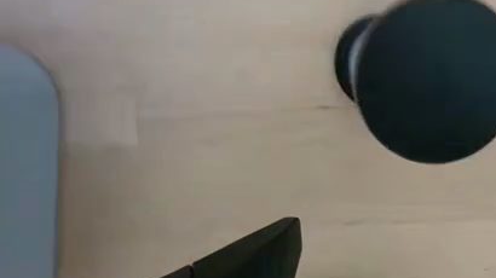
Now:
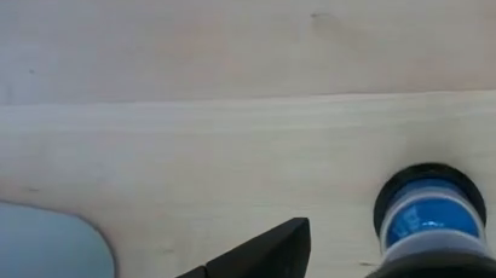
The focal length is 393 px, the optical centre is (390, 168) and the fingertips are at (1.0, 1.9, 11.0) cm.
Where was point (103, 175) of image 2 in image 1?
[46, 3]
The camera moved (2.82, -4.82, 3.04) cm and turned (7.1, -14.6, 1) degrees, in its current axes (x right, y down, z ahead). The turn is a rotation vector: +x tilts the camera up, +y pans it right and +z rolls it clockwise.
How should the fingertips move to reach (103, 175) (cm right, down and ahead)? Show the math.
Same point in image 1: (46, 3)
Lens distortion: small
Without the rotation = (46, 3) rotated by (-7.1, 14.6, -1) degrees = (200, 83)
Disparity in x = 200 - 103 = 97 px
Pixels from centre = 200 - 390 = -190 px
Depth = (focal length × move right - pixels from centre × move ahead) / disparity = (393 × 2.82 - (-190) × 3.04) / 97 = (1108.26 - (-577.6)) / 97 = 1685.86 / 97 = 17.4 cm
Right of the camera ≈ -12.9 cm
Down from the camera ≈ 0.3 cm
Offset = (right, down, depth) - fingertips = (-12.9, 0.3, 17.4) - (1.0, 1.9, 11.0) = (-13.9, -1.6, 6.4) cm
Between the fingers? no
